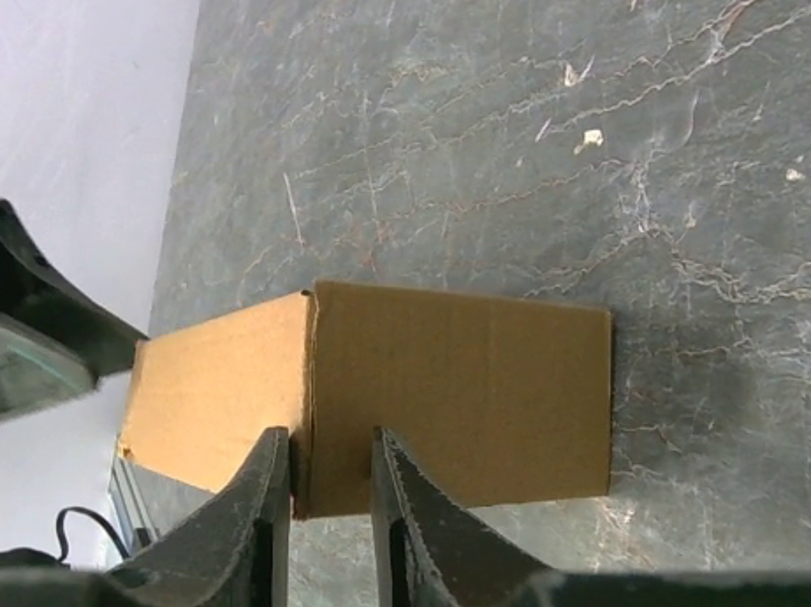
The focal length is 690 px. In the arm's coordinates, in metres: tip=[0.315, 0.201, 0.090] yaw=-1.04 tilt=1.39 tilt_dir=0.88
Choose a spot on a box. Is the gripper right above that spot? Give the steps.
Box: at (491, 386)
Going straight down, the gripper lands at: (450, 454)
Offset right in the picture ~ 0.007 m
Offset up in the picture ~ 0.016 m
Picture right, in the arm's axes = (cos(yaw), sin(yaw)) = (cos(-1.04), sin(-1.04)) = (0.506, -0.862)
Picture up, in the arm's axes = (-sin(yaw), cos(yaw)) = (0.862, 0.506)
Move = offset right * picture right + offset up * picture up = 0.007 * (0.506, -0.862) + 0.016 * (0.862, 0.506) = (0.017, 0.002) m
New position = tip + move = (0.315, 0.201) + (0.017, 0.002) = (0.332, 0.203) m
Length of the move = sqrt(0.017**2 + 0.002**2) = 0.017 m
Lined up (within 0.02 m)? 0.017 < 0.02, so yes
